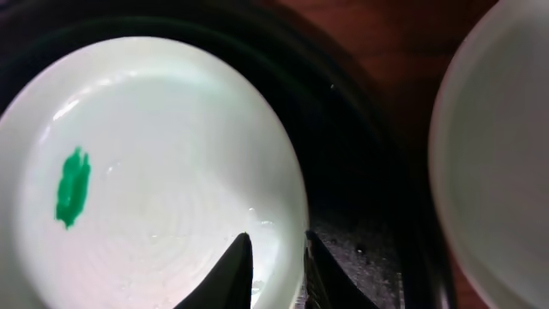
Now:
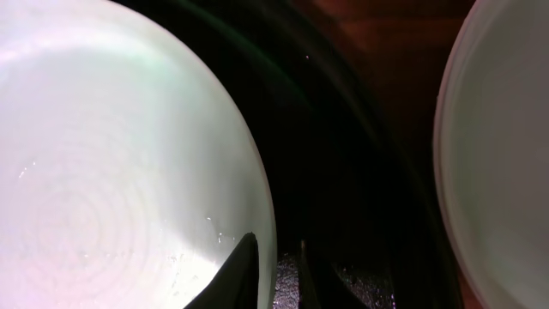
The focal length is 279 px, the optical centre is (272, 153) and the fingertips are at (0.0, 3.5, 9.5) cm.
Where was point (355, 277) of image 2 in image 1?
[368, 259]
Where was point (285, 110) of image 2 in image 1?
[314, 125]
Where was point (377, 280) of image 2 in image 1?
[386, 262]
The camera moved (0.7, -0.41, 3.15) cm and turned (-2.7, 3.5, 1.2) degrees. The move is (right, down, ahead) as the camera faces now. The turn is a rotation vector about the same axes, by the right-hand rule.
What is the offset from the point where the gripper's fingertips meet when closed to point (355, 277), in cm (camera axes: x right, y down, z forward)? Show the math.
Match in image 1: (368, 259)
Lens distortion: small
Without the rotation = (368, 259) rotated by (2.7, -3.5, -1.2) degrees = (350, 241)
Disparity in y = 241 - 277 = -36 px
Pixels from centre = 241 - 153 = 88 px
Depth = (focal length * move down - pixels from centre * move ahead) / disparity = (279 * (-0.41) - 88 * 3.15) / (-36) = (-114.39 - 277.2) / (-36) = -391.59 / (-36) = 10.9 cm
Right of the camera = (x - centre x) * depth / focal length = (355 - 272) * 10.9 / 279 = 3.2 cm
Down from the camera = (y - centre y) * depth / focal length = (277 - 153) * 10.9 / 279 = 4.8 cm
From the fingertips = (right, down, depth) - fingertips = (3.2, 4.8, 10.9) - (0.0, 3.5, 9.5) = (3.2, 1.3, 1.4) cm
Would the fingertips close on that exact spot? no
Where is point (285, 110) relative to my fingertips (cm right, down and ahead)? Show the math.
Match in image 1: (314, 125)
Lens distortion: small
Without the rotation = (314, 125) rotated by (2.7, -3.5, -1.2) degrees = (296, 111)
Disparity in x = 296 - 285 = 11 px
Pixels from centre = 296 - 272 = 24 px
Depth = (focal length * move right - pixels from centre * move ahead) / disparity = (279 * 0.7 - 24 * 3.15) / 11 = (195.3 - 75.6) / 11 = 119.7 / 11 = 10.9 cm
Right of the camera = (x - centre x) * depth / focal length = (285 - 272) * 10.9 / 279 = 0.5 cm
Down from the camera = (y - centre y) * depth / focal length = (110 - 153) * 10.9 / 279 = -1.7 cm
From the fingertips = (right, down, depth) - fingertips = (0.5, -1.7, 10.9) - (0.0, 3.5, 9.5) = (0.5, -5.2, 1.4) cm
Would the fingertips close on that exact spot? no
